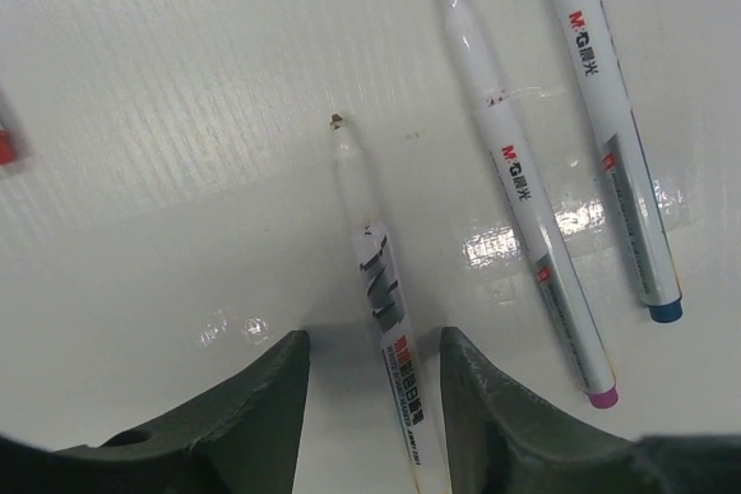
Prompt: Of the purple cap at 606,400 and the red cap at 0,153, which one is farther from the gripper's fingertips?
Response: The red cap.

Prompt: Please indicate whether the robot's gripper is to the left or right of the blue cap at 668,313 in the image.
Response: Left.

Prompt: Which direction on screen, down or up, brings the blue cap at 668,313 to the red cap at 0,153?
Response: Up.

